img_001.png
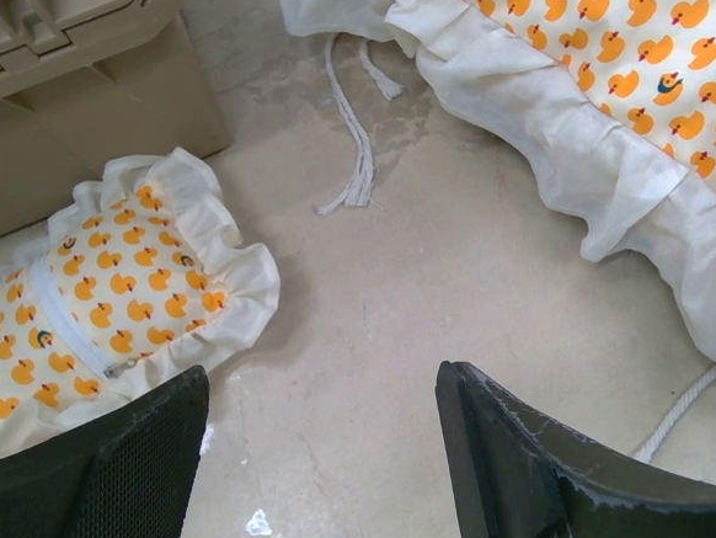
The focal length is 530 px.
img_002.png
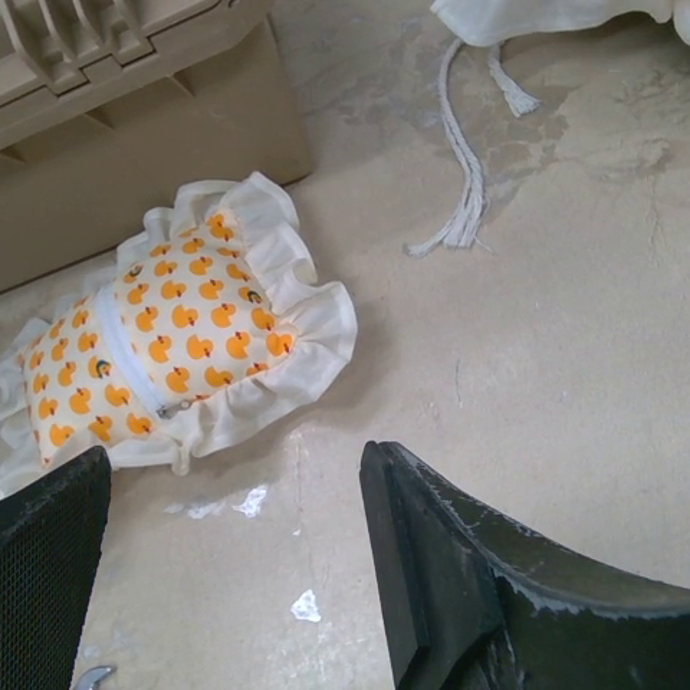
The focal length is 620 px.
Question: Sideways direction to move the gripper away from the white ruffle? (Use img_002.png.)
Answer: right

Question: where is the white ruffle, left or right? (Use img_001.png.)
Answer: left

